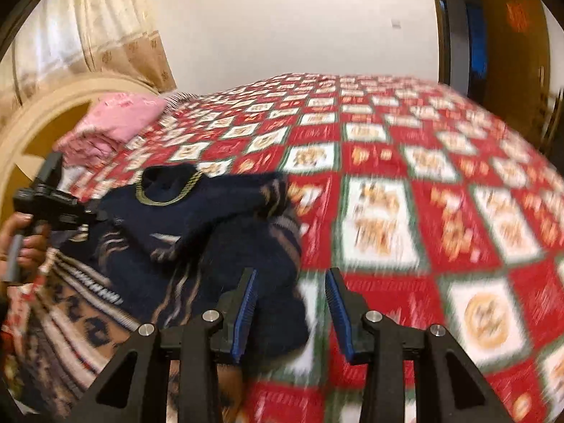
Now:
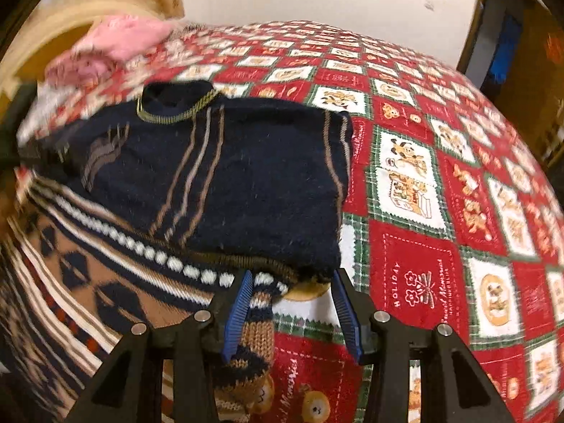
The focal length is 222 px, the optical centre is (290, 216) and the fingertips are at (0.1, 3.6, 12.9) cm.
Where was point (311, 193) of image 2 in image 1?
[273, 261]
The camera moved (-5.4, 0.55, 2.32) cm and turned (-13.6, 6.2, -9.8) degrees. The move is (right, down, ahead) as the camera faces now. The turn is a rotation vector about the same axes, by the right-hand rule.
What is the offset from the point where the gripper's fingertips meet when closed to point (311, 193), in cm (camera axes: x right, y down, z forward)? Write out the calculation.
In image 1: (273, 261)
Lens distortion: small
Corrected for the turn = (273, 261) rotated by (13.6, -6.2, 9.8) degrees = (246, 203)
Parallax in x = 246 − 311 = -65 px
Pixels from centre = 246 − 290 = -44 px
Depth = (focal length × move right − pixels from centre × move ahead) ÷ parallax = (222 × (-5.4) − (-44) × 2.32) ÷ (-65) = (-1198.8 − (-102.08)) ÷ (-65) = -1096.72 ÷ (-65) = 16.9 cm
Right of the camera = (x − centre x) × depth ÷ focal length = (311 − 290) × 16.9 ÷ 222 = 1.6 cm
Down from the camera = (y − centre y) × depth ÷ focal length = (193 − 216) × 16.9 ÷ 222 = -1.8 cm
Offset = (right, down, depth) − fingertips = (1.6, -1.8, 16.9) − (0.1, 3.6, 12.9) = (1.5, -5.4, 4.0) cm
Between the fingers? no
